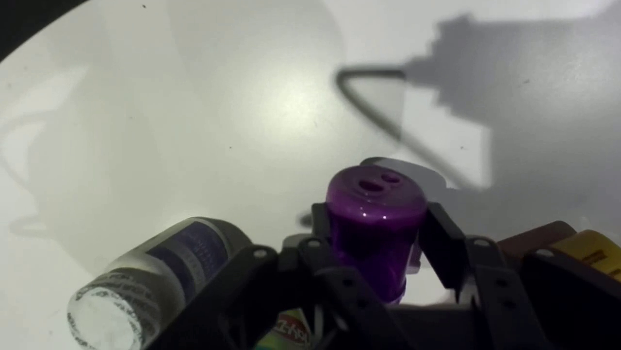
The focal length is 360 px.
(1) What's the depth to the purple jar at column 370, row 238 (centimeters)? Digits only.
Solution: 15.2
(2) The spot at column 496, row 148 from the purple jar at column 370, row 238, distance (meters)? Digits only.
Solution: 0.088
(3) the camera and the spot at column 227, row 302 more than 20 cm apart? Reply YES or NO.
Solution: NO.
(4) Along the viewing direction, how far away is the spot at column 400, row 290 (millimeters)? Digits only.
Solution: 168
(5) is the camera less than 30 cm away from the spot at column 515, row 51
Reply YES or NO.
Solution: YES.
